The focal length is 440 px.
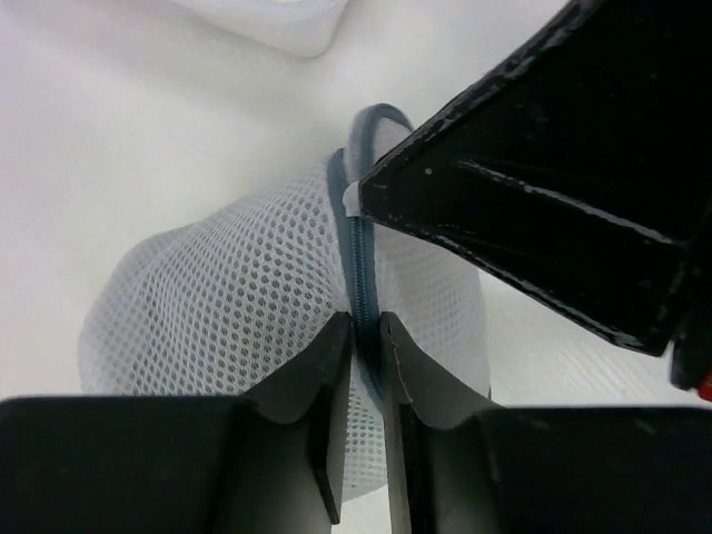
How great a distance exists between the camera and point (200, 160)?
12.86 inches

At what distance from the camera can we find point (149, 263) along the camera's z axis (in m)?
0.175

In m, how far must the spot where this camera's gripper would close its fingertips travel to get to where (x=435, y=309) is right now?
0.036

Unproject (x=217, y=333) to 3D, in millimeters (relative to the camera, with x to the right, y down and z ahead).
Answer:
(-49, 22, 147)

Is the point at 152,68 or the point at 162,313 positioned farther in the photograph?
the point at 152,68

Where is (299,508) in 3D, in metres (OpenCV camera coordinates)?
(-0.009, 0.035, 0.063)

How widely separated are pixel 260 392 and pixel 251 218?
8.4 centimetres

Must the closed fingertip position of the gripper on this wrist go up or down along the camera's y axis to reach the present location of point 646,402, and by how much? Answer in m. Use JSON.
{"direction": "down", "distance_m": 0.073}

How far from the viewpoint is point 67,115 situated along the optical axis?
335 millimetres

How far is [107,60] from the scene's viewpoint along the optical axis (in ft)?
1.109

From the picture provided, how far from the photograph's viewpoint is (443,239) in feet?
0.363

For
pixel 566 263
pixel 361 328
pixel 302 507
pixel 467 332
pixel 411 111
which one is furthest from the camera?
pixel 411 111

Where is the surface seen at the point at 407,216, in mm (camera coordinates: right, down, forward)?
(12, -14, 116)

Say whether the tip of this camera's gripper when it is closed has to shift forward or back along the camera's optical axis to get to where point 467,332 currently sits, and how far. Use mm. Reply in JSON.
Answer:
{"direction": "forward", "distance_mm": 42}

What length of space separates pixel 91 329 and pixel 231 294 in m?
0.078

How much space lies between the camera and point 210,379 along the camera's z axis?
0.151 meters

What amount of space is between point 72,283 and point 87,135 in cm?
11.5

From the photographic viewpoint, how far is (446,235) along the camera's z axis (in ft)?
0.361

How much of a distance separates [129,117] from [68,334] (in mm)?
170

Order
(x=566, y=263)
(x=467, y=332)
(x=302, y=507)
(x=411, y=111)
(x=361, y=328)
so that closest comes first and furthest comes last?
(x=302, y=507) < (x=566, y=263) < (x=361, y=328) < (x=467, y=332) < (x=411, y=111)

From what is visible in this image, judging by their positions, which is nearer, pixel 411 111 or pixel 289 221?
pixel 289 221

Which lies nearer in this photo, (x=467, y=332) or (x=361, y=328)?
(x=361, y=328)

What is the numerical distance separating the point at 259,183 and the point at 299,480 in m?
0.287

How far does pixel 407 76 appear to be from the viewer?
1.063ft

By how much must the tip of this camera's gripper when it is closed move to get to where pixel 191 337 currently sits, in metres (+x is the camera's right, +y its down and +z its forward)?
(-0.060, 0.005, 0.002)

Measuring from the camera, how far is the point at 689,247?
71mm

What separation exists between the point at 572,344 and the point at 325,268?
0.767 ft
